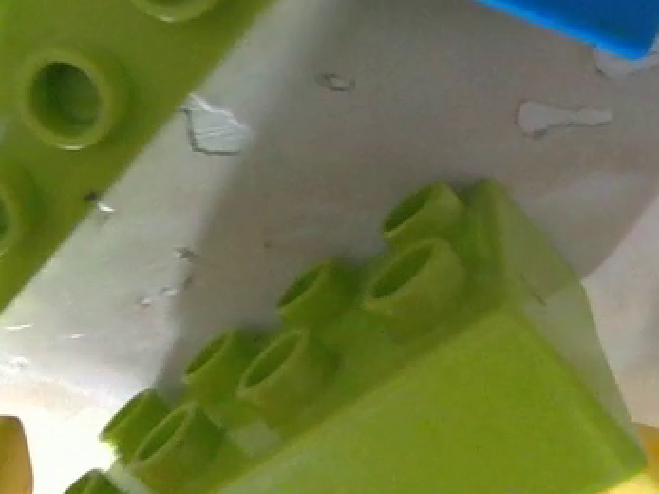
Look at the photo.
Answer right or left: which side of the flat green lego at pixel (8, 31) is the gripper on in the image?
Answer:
right
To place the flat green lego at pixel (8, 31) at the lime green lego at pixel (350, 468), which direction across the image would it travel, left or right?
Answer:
right
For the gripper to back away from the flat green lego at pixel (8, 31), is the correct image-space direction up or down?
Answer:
down
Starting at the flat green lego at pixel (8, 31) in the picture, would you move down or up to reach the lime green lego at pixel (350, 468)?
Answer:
down
